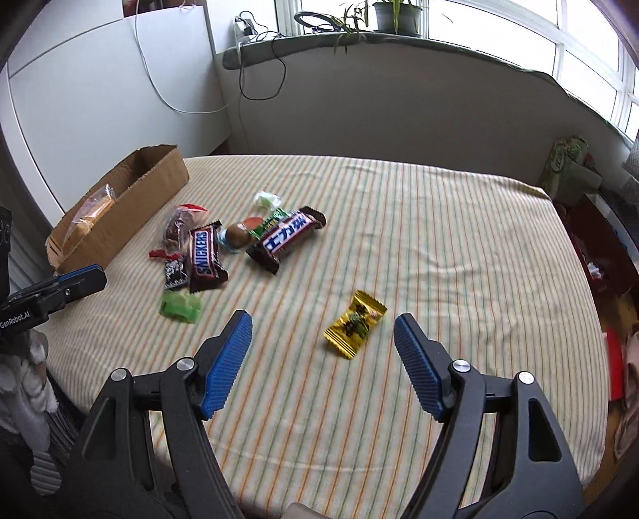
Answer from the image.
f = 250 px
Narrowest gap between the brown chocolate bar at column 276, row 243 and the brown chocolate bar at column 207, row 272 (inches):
1
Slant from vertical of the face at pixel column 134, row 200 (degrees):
10
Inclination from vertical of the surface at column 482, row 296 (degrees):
90
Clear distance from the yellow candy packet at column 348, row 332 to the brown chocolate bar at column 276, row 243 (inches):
3
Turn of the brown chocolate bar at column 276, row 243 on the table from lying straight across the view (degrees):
48
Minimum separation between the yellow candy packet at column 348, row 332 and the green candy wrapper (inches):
4
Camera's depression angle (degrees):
51
